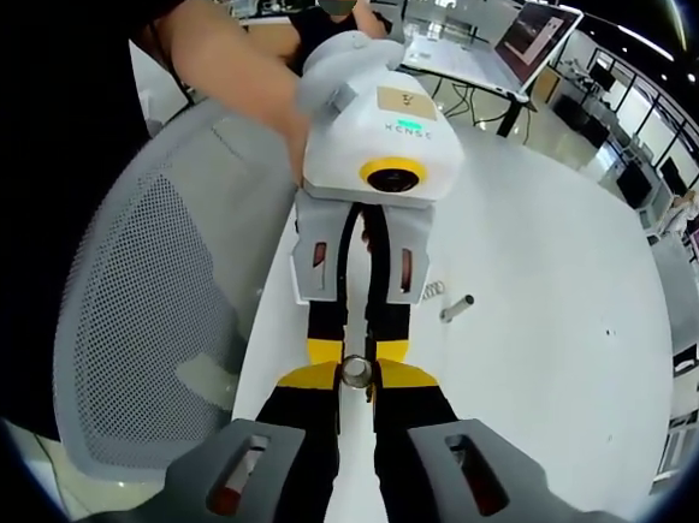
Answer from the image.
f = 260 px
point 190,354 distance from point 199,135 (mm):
219
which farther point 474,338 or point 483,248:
point 483,248
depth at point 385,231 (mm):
149
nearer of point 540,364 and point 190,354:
point 190,354
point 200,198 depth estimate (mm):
220
